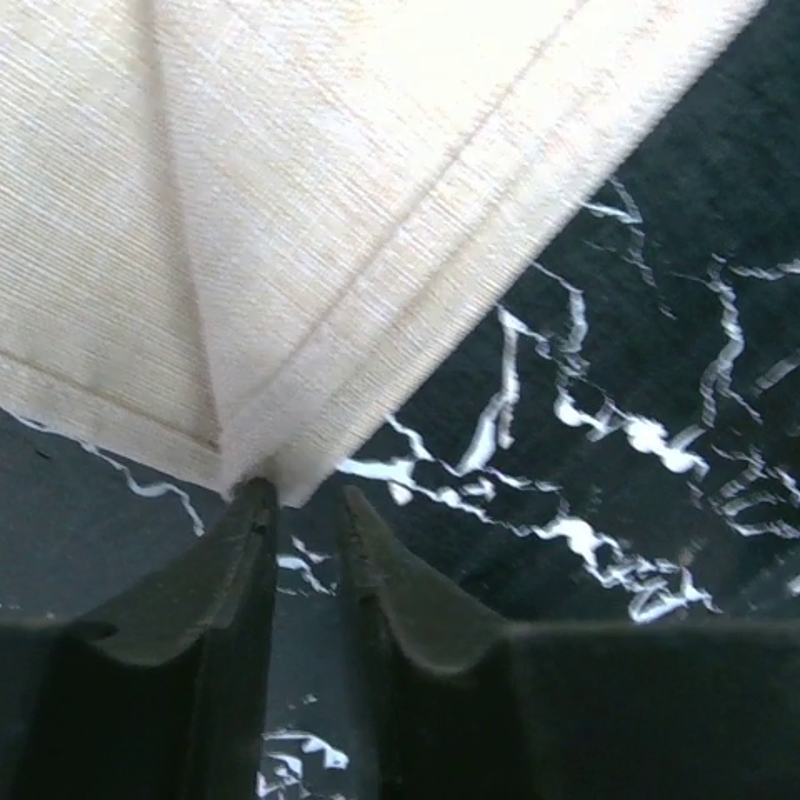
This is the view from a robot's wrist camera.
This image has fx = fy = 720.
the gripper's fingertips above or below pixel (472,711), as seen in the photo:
Above.
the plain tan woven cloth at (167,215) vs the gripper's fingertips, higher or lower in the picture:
Higher.
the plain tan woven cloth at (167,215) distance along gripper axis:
2.1 cm.
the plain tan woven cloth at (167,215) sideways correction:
Left: 2.2 cm.
